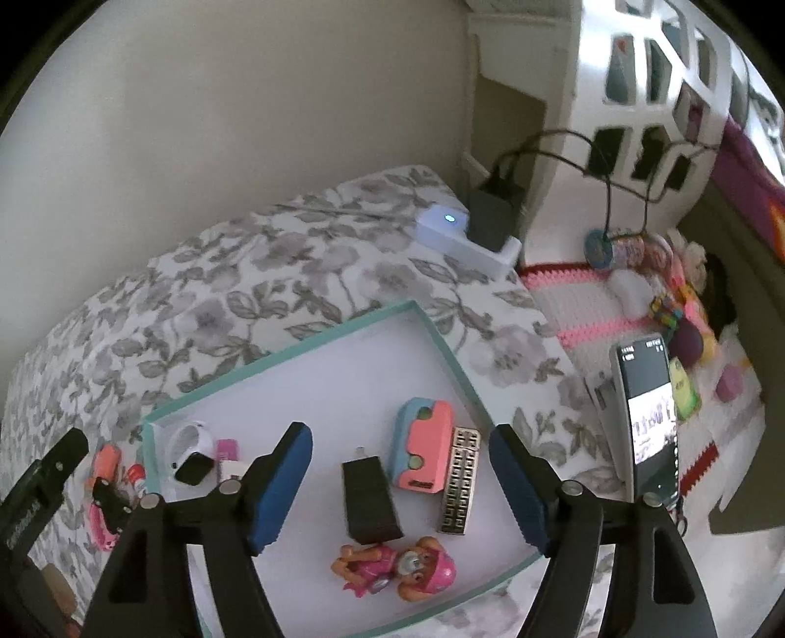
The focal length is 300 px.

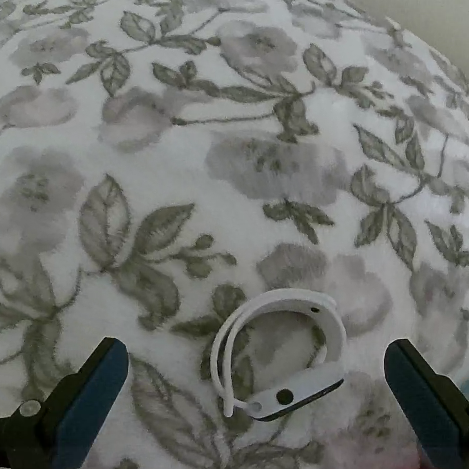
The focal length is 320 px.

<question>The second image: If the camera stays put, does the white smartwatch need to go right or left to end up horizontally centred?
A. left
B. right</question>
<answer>A</answer>
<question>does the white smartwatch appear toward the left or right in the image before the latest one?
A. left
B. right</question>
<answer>A</answer>
